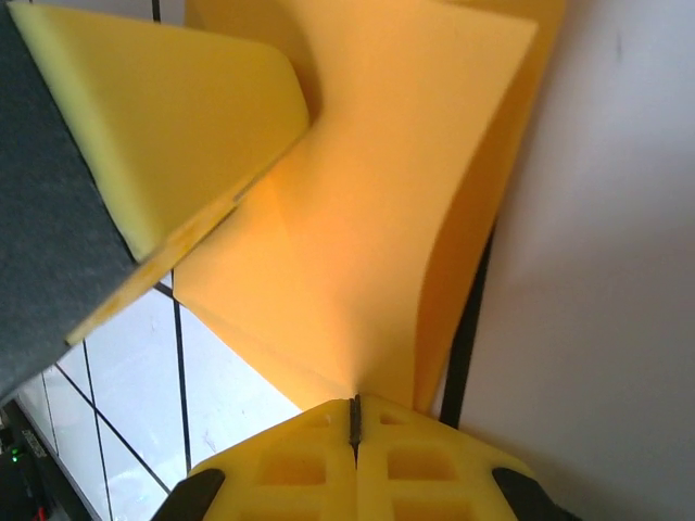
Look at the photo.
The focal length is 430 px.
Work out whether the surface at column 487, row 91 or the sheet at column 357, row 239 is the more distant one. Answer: The sheet at column 357, row 239.
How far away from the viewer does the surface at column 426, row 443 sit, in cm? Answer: ~7.1 centimeters.
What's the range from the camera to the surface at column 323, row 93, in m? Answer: ~0.082 meters.
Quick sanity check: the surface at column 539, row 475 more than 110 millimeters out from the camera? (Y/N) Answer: N.
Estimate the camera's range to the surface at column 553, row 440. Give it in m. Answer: ~0.069 meters.
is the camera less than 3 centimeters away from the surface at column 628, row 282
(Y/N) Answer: N.
